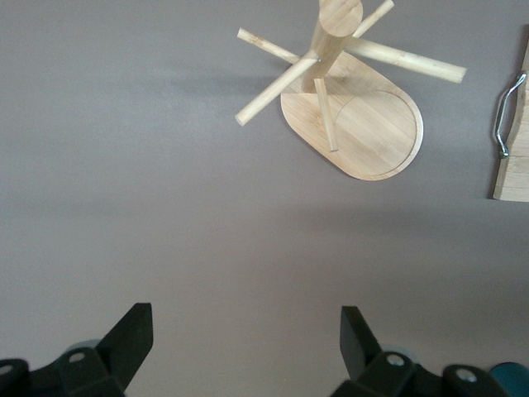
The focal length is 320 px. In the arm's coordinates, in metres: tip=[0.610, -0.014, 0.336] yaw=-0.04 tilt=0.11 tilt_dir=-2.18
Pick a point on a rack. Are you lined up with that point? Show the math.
Rack: at (364, 124)
Going straight down, the gripper lands at: (273, 202)
Offset right in the image: about 0.134 m
Offset up in the image: about 0.114 m
Image right, in the arm's axes = (cos(yaw), sin(yaw)) = (cos(-0.04), sin(-0.04)) = (0.999, -0.040)
Image up, in the arm's axes = (-sin(yaw), cos(yaw)) = (0.040, 0.999)
Move = offset right * image right + offset up * image up = 0.134 * (0.999, -0.040) + 0.114 * (0.040, 0.999) = (0.138, 0.109) m
Goal = tip + move = (0.610, -0.014) + (0.138, 0.109) = (0.748, 0.095) m
Distance to move = sqrt(0.138^2 + 0.109^2) = 0.176 m
Lined up (within 0.02 m)? 0.176 >= 0.02, so no
